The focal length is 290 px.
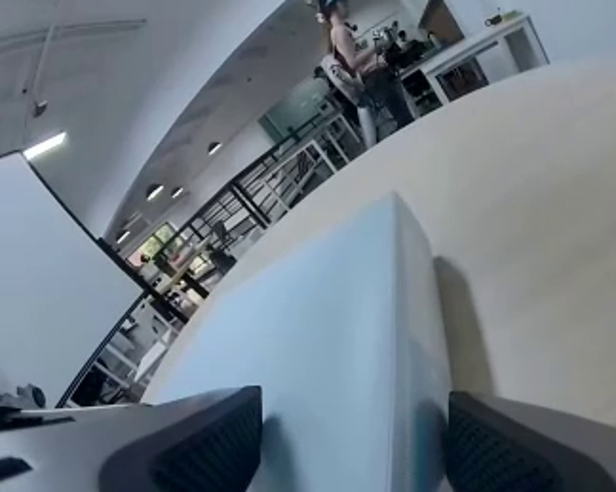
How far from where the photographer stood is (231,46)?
3.001 m

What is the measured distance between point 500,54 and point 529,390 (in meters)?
3.105

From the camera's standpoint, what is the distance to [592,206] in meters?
0.143

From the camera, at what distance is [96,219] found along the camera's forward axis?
565.3 cm

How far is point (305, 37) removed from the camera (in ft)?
14.790

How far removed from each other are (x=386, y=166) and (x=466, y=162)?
0.218m

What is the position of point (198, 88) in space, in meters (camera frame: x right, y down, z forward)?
(-1.434, -2.011, 3.413)

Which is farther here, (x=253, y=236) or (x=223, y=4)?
(x=253, y=236)

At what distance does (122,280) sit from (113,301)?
0.386 ft

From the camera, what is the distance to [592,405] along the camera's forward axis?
7.6 cm

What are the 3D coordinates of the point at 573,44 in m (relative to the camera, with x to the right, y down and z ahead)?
(1.364, -1.117, 0.974)

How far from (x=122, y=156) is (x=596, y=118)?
5.592 meters

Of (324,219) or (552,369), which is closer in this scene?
(552,369)

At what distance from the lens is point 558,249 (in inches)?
5.67

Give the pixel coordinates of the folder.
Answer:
(320, 407)

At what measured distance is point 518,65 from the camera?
1.817 metres

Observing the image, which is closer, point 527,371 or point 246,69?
point 527,371

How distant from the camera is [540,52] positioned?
4.375 ft
